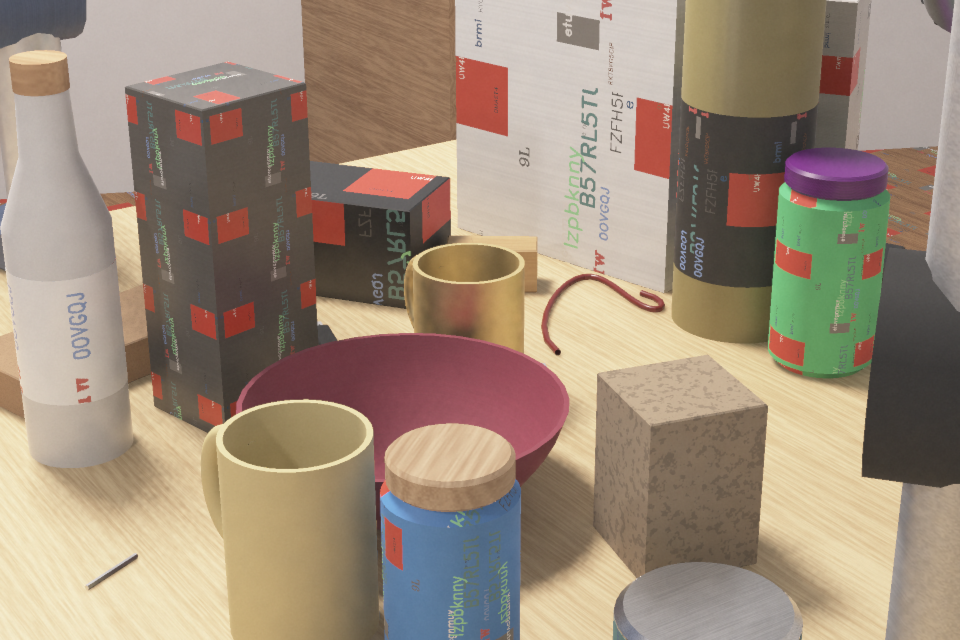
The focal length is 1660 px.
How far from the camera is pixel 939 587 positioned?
611 millimetres

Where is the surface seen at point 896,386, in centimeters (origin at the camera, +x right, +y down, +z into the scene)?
(14.4, 2.3, 57.3)

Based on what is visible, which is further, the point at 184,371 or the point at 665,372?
the point at 184,371

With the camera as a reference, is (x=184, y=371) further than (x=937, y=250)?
Yes

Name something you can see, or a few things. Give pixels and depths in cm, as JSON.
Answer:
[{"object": "box", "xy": [222, 232], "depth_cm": 92.5}]

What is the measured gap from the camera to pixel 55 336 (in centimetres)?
91.2

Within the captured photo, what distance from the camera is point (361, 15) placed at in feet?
10.866

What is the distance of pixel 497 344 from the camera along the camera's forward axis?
962mm

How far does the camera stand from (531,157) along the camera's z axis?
1.222m

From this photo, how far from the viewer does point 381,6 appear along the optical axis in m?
3.239

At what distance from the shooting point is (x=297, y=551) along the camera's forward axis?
74.6 centimetres

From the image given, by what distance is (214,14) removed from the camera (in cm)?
349.3

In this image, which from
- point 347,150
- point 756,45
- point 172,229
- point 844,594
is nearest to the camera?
point 844,594

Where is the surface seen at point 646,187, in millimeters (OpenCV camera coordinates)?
(116, -92, 1157)

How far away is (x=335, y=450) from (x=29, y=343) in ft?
0.727

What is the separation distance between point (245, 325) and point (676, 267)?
313 millimetres

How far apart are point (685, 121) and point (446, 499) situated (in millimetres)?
440

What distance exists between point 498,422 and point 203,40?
2.710 metres
